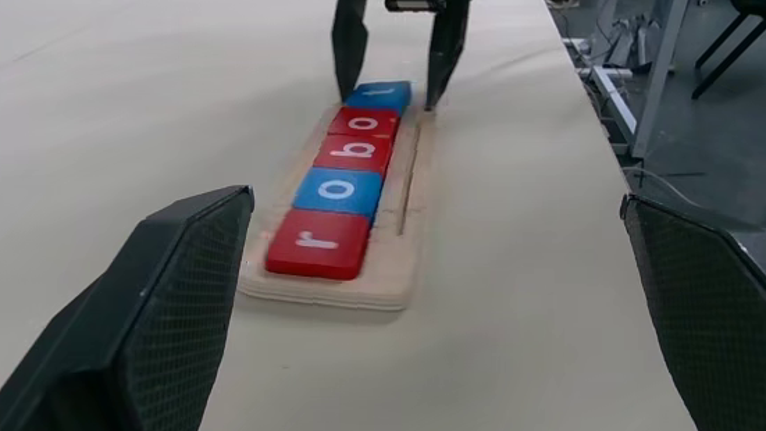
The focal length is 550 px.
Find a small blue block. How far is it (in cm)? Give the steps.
Location: (348, 192)
Edges: (301, 185), (379, 197)
Size in pixels = √((379 − 301)² + (197 − 185)²) = 79 px
Physical size ≈ 3.1 cm
Depth = focal length × physical size / size in pixels = 550 × 3.1 / 79 = 21.6 cm
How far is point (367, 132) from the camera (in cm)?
25.1
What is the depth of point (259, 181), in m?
0.252
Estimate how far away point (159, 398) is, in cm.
6.5
